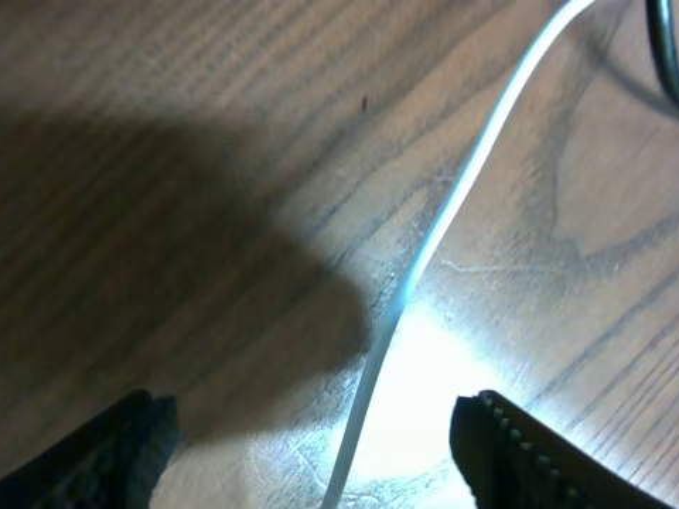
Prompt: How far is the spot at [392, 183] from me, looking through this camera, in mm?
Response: 115 mm

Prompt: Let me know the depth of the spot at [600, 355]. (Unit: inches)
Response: 5.6 in

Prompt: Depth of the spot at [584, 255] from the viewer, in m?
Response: 0.135 m

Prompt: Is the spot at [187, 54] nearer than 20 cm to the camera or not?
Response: Yes

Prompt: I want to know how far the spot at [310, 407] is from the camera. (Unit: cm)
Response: 11.7 cm

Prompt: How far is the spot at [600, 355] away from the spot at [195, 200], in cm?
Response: 12.6 cm

